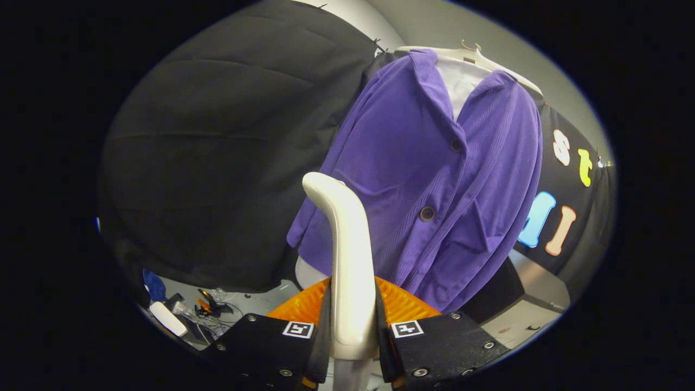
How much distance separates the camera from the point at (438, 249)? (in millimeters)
219mm
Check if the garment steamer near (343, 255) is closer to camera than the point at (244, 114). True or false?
true
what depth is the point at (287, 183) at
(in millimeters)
847mm
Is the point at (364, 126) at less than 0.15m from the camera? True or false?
false
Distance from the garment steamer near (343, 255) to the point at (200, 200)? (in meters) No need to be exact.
0.77m
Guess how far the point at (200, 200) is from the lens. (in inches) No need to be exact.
21in
